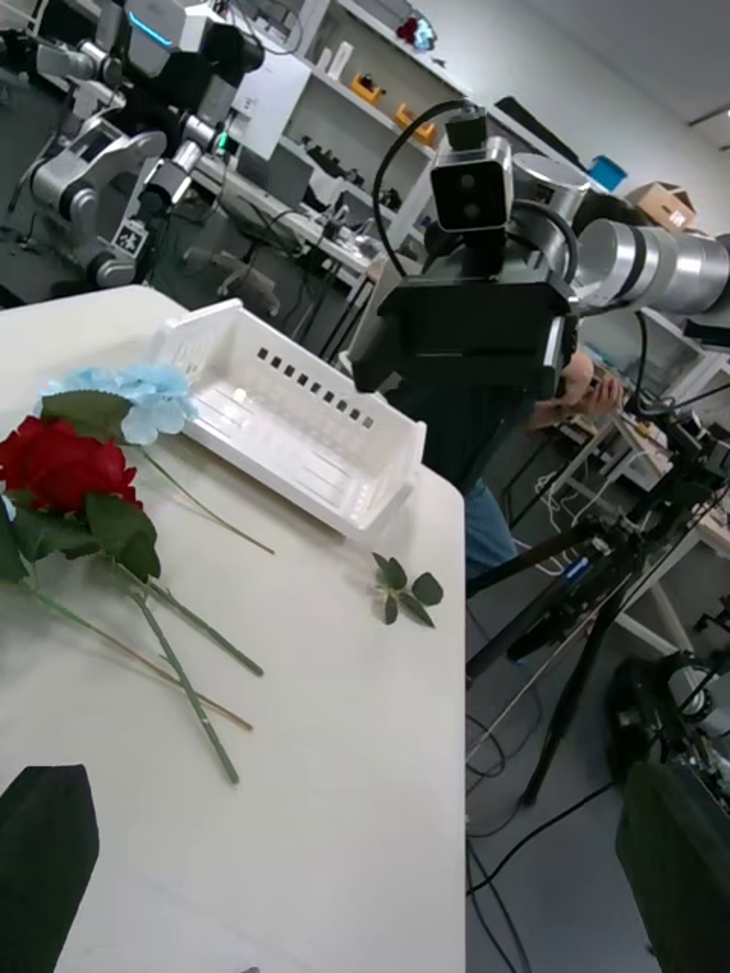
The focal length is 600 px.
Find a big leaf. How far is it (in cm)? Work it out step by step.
Position in the image: (128, 535)
Edges: (88, 496), (161, 568)
Size in the image = √((161 - 88)² + (568 - 496)²) = 103 px
Physical size ≈ 8.3 cm
Depth = focal length · physical size / size in the image = 600 · 8.3 / 103 = 48.3 cm
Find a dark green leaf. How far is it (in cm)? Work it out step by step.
Position in the image: (426, 589)
Edges: (417, 578), (439, 601)
Size in the image = √((439 - 417)² + (601 - 578)²) = 32 px
Physical size ≈ 4.3 cm
Depth = focal length · physical size / size in the image = 600 · 4.3 / 32 = 80.6 cm
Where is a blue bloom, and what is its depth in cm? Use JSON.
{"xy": [155, 400], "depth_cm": 60.5}
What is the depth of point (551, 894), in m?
1.537
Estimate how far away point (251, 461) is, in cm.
74.3
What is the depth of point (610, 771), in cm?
204.2
